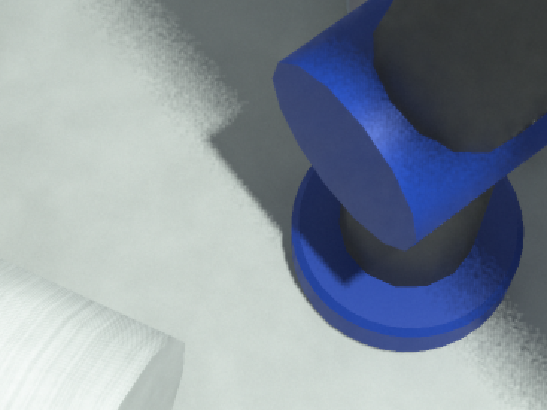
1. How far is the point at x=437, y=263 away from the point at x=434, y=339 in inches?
~2.0 inches
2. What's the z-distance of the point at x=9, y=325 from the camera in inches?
~18.5 inches
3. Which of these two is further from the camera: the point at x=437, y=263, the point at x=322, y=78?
the point at x=437, y=263
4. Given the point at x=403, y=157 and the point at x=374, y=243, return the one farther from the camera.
the point at x=374, y=243
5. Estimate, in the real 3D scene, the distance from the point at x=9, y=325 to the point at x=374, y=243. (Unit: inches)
~8.8 inches
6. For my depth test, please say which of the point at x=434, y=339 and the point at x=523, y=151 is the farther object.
the point at x=434, y=339
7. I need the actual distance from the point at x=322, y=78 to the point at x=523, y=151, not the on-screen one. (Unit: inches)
~3.6 inches
